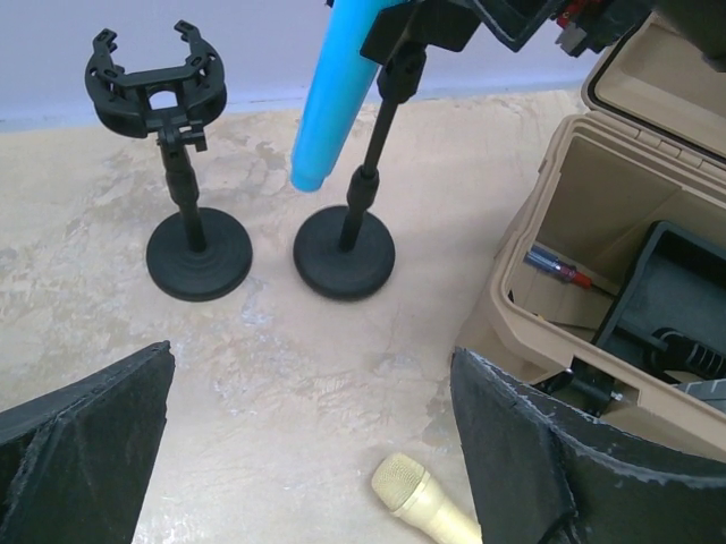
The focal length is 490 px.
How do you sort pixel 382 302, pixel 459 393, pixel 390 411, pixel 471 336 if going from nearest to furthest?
pixel 459 393 < pixel 471 336 < pixel 390 411 < pixel 382 302

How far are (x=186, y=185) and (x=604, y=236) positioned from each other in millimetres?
426

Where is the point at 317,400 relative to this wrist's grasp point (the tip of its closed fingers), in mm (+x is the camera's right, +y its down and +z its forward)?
(-30, 99, 321)

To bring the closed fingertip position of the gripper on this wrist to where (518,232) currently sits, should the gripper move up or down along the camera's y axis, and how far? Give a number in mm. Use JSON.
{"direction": "up", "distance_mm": 56}

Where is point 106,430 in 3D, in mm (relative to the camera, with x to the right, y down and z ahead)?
(-54, 33, 99)

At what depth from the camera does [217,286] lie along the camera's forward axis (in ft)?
1.612

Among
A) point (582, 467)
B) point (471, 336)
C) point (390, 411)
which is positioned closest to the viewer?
point (582, 467)

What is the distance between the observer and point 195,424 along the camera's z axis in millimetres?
439

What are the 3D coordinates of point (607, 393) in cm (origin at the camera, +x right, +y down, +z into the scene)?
(17.1, 8.6, 34.8)

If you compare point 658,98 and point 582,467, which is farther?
point 658,98

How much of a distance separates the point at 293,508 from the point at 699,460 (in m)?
0.409

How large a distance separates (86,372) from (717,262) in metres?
0.602

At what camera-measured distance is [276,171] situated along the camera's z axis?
0.587 m

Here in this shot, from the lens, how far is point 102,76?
1.144 feet

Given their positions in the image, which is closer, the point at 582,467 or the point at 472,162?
the point at 582,467

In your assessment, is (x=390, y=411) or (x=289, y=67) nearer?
(x=390, y=411)

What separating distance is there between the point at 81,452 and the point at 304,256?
1.407 feet

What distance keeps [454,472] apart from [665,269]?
0.968ft

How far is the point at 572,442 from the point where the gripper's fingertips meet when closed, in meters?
0.084

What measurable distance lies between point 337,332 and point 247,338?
91mm

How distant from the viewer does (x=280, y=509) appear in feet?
1.374

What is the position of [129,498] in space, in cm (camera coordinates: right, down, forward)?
(-5.6, 5.4, 11.2)

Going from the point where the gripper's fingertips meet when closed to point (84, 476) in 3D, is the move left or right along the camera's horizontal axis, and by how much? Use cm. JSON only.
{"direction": "left", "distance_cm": 3.8}

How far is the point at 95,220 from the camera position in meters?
0.516

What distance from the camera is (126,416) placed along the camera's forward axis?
109mm

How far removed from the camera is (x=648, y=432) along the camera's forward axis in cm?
37.8

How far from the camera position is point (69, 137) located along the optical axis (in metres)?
0.561
